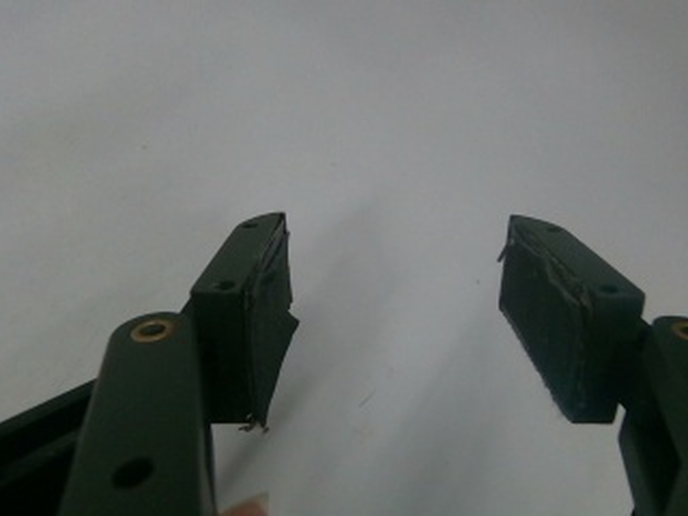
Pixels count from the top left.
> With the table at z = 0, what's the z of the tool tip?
The tips are 1.7 inches up.
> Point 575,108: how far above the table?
It's 0.0 inches up.
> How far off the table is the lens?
It's 5.5 inches up.
